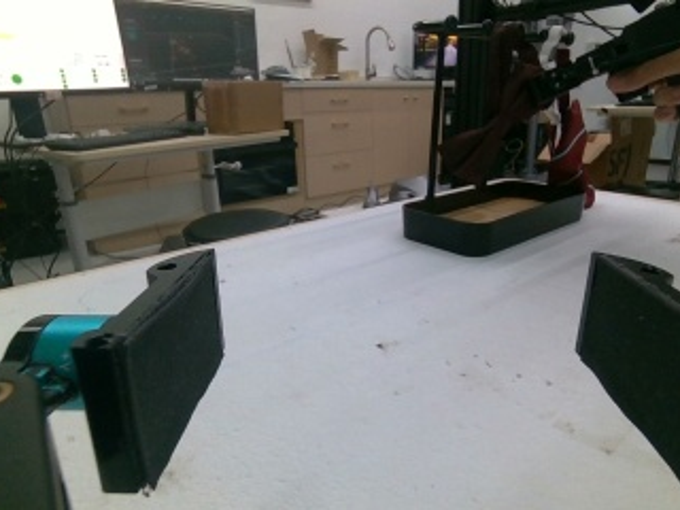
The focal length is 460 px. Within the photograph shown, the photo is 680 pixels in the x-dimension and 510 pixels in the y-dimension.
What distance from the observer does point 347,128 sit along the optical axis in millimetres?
3050

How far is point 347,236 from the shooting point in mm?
458

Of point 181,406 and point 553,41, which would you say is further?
point 553,41

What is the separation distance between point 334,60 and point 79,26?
6.054ft

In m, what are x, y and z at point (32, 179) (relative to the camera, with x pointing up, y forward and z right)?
(0.357, 2.217, -1.452)

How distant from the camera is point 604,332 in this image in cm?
8.9

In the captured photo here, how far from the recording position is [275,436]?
0.20 meters

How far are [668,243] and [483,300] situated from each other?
23.0 cm

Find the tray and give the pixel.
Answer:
(494, 217)

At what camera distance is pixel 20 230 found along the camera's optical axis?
2283 mm

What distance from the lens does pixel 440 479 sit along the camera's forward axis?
17.0 cm

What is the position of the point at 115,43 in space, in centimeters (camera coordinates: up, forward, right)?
(72.0, 158.6, -76.2)

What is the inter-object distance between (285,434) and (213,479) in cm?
3.4

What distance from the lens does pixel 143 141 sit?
145.8cm

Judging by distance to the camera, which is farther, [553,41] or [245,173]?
[245,173]

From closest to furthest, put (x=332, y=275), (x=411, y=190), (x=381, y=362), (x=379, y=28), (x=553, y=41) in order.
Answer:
1. (x=381, y=362)
2. (x=332, y=275)
3. (x=553, y=41)
4. (x=411, y=190)
5. (x=379, y=28)

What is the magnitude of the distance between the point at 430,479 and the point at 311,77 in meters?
3.10

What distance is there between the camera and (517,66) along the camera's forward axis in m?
0.43
